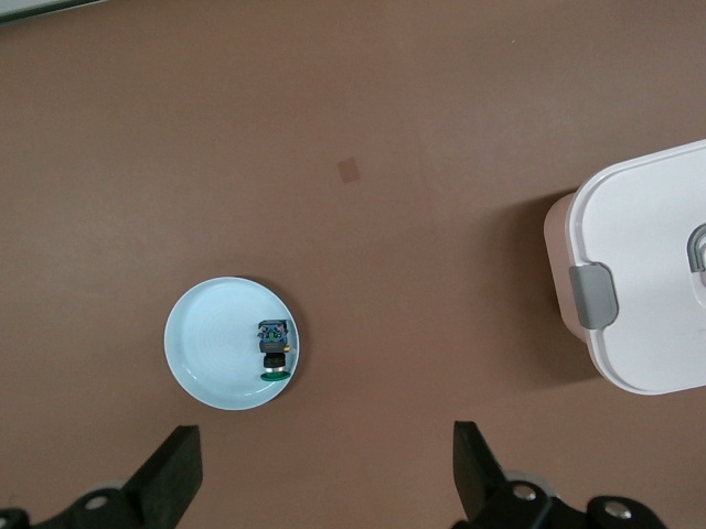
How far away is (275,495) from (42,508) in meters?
0.351

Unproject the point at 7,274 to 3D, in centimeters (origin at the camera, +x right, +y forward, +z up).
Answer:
(-49.3, 59.8, -0.8)

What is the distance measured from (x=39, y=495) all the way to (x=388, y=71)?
2.585 ft

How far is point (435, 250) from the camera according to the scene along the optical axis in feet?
1.872

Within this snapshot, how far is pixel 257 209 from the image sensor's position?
0.575 meters

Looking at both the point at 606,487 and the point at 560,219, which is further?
the point at 606,487

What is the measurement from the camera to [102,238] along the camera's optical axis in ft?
1.928

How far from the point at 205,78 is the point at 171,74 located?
1.82 inches

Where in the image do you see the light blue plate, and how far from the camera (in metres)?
[211, 343], 0.595 metres

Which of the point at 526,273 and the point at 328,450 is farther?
the point at 328,450

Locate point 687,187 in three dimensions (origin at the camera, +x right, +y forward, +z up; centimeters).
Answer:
(31.3, 40.1, 7.7)

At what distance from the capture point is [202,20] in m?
0.551

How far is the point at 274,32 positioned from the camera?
0.549m

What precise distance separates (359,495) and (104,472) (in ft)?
1.234

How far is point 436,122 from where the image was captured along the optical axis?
553 mm

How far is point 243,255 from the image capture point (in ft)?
1.909

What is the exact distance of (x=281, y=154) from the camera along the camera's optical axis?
56.6 cm

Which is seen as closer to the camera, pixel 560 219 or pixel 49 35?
pixel 560 219
